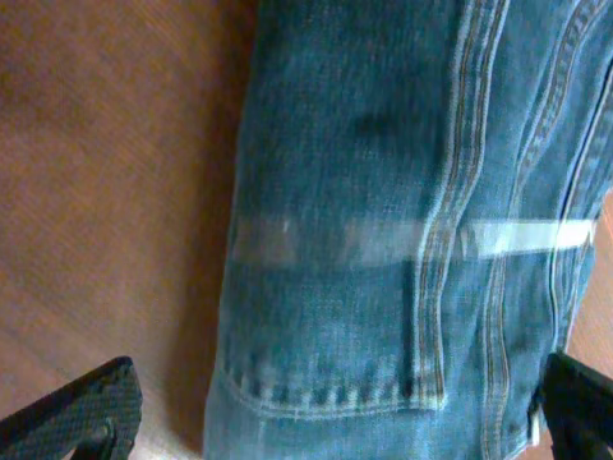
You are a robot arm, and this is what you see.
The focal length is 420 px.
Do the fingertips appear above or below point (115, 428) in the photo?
above
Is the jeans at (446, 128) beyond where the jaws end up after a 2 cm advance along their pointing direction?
yep
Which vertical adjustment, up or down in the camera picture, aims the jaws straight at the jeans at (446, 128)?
up
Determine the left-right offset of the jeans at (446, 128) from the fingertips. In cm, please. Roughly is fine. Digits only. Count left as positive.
-3
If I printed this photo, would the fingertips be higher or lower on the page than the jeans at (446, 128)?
lower
